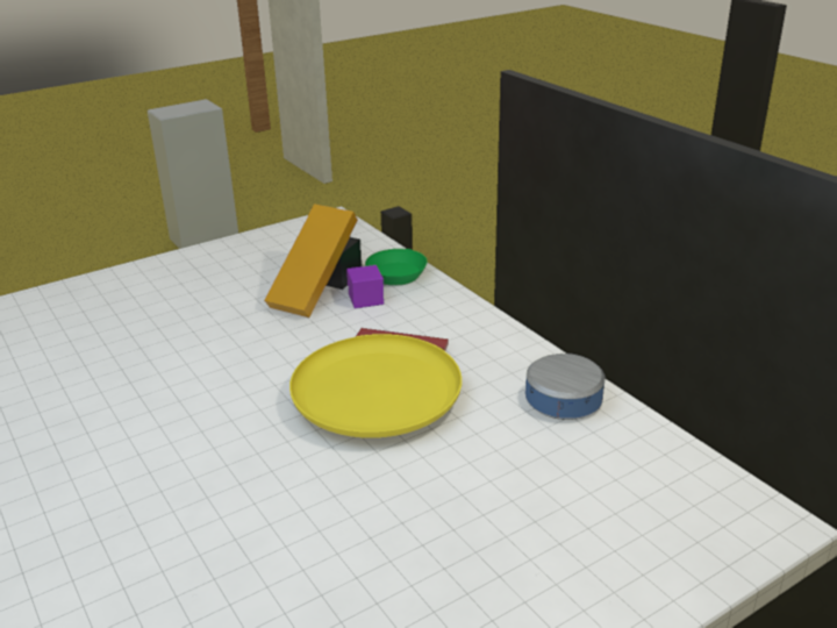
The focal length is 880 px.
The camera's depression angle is 30°.
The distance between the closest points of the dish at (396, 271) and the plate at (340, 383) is 15cm.
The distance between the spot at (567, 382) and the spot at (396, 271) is 38cm.
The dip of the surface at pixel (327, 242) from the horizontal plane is 32°.
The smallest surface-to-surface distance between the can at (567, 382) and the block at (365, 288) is 26cm.
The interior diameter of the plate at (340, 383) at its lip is 19cm.
